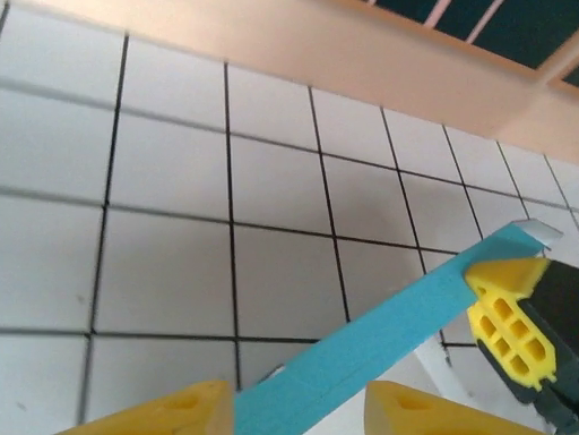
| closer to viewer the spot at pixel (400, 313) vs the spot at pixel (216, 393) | The spot at pixel (216, 393). |
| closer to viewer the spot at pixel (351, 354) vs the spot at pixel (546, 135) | The spot at pixel (351, 354). |
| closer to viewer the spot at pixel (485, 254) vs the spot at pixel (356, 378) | The spot at pixel (356, 378). |
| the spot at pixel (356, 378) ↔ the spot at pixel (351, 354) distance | 1.1cm. |
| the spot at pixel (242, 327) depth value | 33.4cm. |
